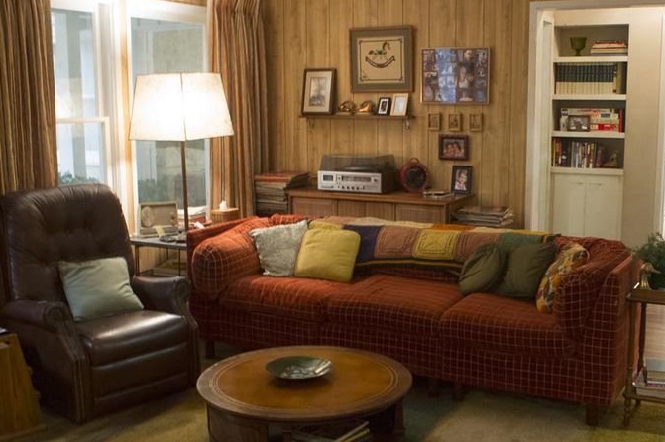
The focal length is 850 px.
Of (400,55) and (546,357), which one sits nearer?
(546,357)

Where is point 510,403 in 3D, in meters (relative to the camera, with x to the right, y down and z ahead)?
(0.87, 0.89, 4.13)

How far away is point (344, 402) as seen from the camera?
10.6 feet

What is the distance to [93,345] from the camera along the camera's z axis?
3.87m

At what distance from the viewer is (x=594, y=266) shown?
3.90 meters

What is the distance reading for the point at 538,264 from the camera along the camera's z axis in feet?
14.0

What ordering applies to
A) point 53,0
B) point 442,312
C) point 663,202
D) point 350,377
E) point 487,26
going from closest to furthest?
point 350,377 → point 442,312 → point 53,0 → point 487,26 → point 663,202

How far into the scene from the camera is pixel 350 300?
436cm

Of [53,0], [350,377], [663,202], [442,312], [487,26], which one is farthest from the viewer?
[663,202]

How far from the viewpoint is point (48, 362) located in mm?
3929

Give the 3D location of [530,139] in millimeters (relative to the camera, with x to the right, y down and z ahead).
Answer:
(1341, -553, 5768)

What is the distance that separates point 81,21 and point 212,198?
1.60 meters

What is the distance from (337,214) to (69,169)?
1940 millimetres

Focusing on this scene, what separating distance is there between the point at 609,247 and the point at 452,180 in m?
1.87

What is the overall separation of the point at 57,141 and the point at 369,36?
7.96ft

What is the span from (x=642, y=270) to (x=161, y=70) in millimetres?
3430

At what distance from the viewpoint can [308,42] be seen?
21.5 feet

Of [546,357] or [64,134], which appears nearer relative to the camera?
[546,357]

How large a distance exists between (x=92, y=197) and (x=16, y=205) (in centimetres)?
45

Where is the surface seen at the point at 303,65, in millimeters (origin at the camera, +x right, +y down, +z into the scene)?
(-223, -1201, 6585)

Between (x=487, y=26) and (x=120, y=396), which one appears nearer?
(x=120, y=396)

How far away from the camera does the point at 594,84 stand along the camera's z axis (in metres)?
6.92

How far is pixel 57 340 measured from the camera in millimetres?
3835
